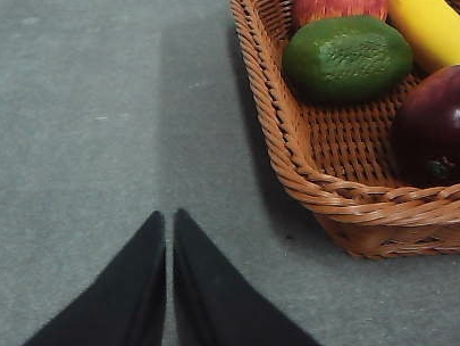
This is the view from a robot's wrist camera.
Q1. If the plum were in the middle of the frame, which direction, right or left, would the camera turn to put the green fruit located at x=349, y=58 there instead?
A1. Left.

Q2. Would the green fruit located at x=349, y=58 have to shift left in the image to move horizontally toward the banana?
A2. No.

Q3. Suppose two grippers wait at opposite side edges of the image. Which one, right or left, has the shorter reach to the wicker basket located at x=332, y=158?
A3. Right.

